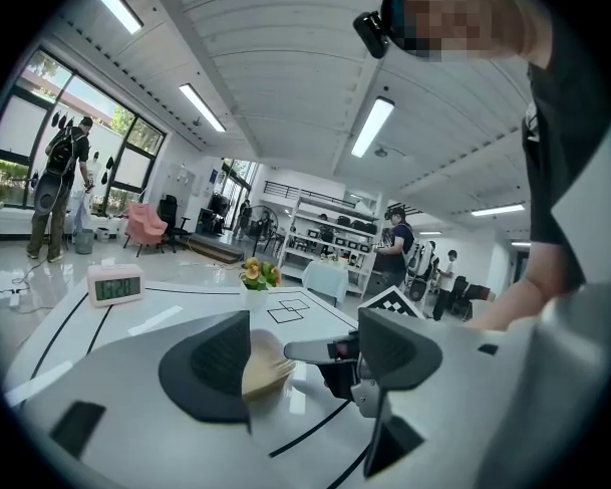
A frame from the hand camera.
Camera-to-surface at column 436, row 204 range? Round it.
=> 3.2 metres
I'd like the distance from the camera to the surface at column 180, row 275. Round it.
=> 1.8 metres
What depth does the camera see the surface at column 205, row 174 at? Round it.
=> 3.5 metres
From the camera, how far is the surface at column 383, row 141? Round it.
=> 2.0 metres
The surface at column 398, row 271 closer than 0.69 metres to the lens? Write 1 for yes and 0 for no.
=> 0
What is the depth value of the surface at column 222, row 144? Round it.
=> 3.2 metres
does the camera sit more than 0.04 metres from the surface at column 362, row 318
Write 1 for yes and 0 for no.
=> 1
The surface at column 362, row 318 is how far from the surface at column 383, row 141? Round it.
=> 2.8 metres
